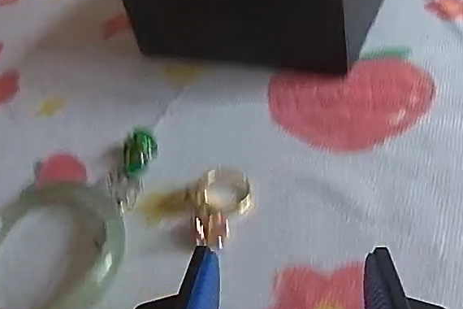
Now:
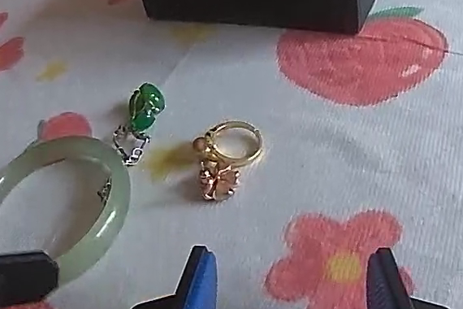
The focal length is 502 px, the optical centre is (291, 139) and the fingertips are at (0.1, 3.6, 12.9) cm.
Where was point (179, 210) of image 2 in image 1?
[171, 256]
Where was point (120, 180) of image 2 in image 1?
[114, 228]
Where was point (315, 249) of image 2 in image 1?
[300, 299]
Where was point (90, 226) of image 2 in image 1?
[86, 270]
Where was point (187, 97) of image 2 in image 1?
[179, 143]
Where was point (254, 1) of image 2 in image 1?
[246, 40]
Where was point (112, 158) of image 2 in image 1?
[106, 205]
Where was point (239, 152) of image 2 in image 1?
[229, 199]
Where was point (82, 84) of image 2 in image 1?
[80, 123]
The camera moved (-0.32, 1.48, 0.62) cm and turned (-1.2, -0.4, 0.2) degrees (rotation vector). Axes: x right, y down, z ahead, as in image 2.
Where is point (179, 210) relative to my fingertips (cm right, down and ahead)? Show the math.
In image 1: (171, 256)
Lens distortion: too large to triangulate
Depth by eye ≈ 17.2 cm
Right of the camera ≈ -4.0 cm
Down from the camera ≈ 2.5 cm
Offset = (right, down, depth) - fingertips = (-4.0, 2.5, 17.2) - (0.1, 3.6, 12.9) = (-4.1, -1.1, 4.3) cm
Would closing now pinch that exact spot? no
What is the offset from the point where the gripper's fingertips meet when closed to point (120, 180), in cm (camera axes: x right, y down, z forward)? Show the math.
In image 1: (114, 228)
Lens distortion: large, but it has little effect on this depth
With the camera's turn undone = (114, 228) rotated by (1.2, 0.4, -0.2) degrees = (119, 218)
Parallax in y = 218 - 180 = 38 px
Pixels from centre = 218 - 139 = 79 px
Depth = (focal length · move down - pixels from centre · move ahead) / parallax = (502 · 1.48 - 79 · 0.62) / 38 = (742.96 - 48.98) / 38 = 693.98 / 38 = 18.3 cm
Right of the camera ≈ -6.5 cm
Down from the camera ≈ 1.6 cm
Offset = (right, down, depth) - fingertips = (-6.5, 1.6, 18.3) - (0.1, 3.6, 12.9) = (-6.6, -2.0, 5.4) cm
Would closing now pinch that exact spot? no
